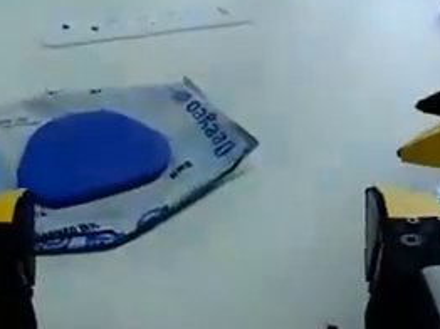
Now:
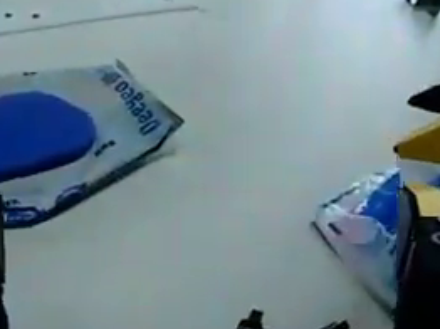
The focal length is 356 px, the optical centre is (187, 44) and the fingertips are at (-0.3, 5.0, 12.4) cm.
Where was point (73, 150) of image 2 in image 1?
[148, 171]
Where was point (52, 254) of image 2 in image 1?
[129, 274]
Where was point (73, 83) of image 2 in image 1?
[142, 101]
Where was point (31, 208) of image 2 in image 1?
[109, 231]
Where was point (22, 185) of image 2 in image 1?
[98, 208]
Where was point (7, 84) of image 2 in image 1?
[74, 102]
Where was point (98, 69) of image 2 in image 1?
[167, 87]
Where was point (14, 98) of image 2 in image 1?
[82, 116]
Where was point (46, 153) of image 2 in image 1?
[121, 175]
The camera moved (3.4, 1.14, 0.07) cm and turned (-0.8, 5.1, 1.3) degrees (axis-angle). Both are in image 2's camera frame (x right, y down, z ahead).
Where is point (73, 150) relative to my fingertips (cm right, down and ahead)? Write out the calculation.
Match in image 1: (148, 171)
Lens distortion: too large to triangulate
Depth ≈ 22.7 cm
Right of the camera ≈ -7.8 cm
Down from the camera ≈ 7.3 cm
Offset = (right, down, depth) - fingertips = (-7.8, 7.3, 22.7) - (-0.3, 5.0, 12.4) = (-7.5, 2.3, 10.3) cm
Between the fingers? no
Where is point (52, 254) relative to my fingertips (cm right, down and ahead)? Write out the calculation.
Match in image 1: (129, 274)
Lens distortion: too large to triangulate
Depth ≈ 16.7 cm
Right of the camera ≈ -7.7 cm
Down from the camera ≈ 12.0 cm
Offset = (right, down, depth) - fingertips = (-7.7, 12.0, 16.7) - (-0.3, 5.0, 12.4) = (-7.4, 7.0, 4.3) cm
Between the fingers? no
